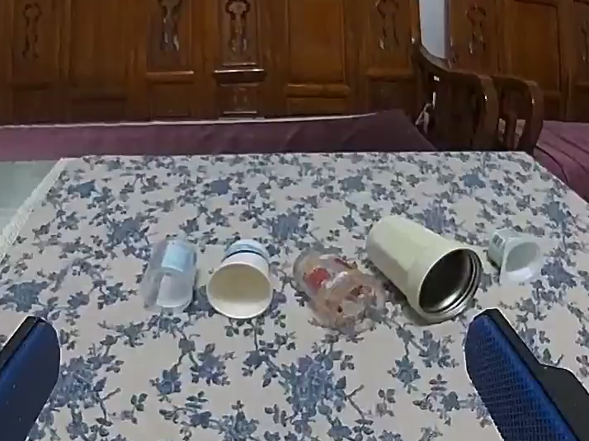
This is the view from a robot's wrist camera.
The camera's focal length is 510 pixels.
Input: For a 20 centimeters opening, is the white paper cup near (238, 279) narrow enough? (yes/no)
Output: yes
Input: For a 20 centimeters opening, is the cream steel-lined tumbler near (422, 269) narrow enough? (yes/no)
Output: yes
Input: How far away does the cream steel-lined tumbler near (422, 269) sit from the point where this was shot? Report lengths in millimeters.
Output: 506 millimeters
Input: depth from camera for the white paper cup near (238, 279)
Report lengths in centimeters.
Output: 53.7 centimeters
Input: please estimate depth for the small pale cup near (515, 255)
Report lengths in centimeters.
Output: 57.9 centimeters
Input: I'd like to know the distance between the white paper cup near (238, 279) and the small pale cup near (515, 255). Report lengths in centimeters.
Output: 34.6 centimeters
